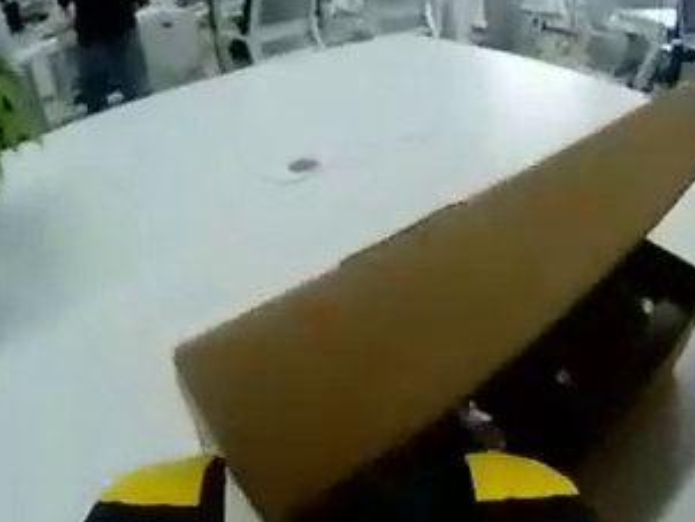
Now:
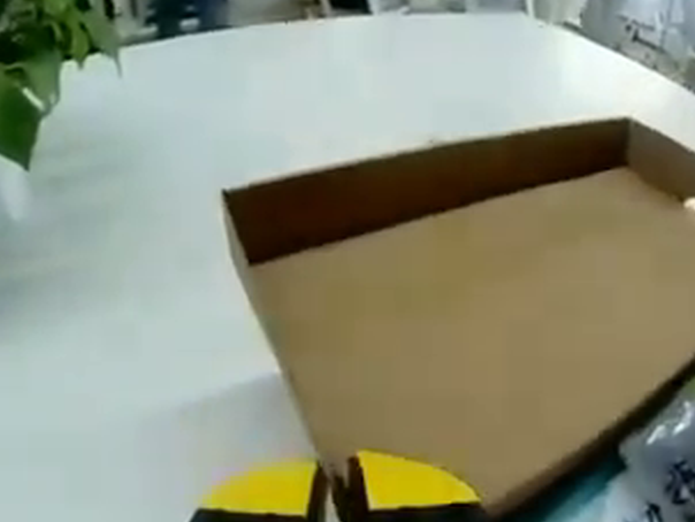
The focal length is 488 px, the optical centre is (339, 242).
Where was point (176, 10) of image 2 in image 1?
[100, 85]
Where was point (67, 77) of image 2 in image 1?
[7, 161]
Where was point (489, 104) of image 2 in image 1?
[349, 120]
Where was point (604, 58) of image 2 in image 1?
[472, 56]
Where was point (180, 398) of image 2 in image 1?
[106, 363]
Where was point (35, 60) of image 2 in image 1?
out of view
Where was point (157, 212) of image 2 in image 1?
[86, 251]
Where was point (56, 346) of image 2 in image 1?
[22, 349]
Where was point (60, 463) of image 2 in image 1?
[30, 418]
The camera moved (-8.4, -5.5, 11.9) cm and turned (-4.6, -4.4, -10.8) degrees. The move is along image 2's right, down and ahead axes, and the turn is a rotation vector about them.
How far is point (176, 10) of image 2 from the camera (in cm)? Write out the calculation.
Match in image 1: (100, 85)
Lens distortion: too large to triangulate
Depth ~ 241.5 cm
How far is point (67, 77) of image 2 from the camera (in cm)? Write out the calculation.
Match in image 1: (7, 161)
Lens distortion: too large to triangulate
Depth ~ 70.7 cm
